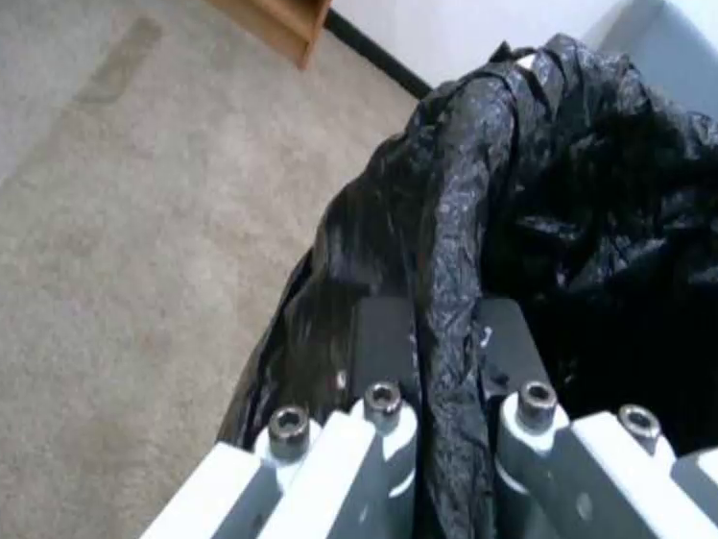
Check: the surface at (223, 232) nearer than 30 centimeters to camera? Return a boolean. false
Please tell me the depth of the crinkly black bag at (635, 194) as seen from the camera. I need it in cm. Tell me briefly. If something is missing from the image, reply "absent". Roughly 18.5 centimeters from the viewpoint.
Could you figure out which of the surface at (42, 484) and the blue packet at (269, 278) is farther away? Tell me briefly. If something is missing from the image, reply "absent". absent
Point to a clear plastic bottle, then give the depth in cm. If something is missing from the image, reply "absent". absent
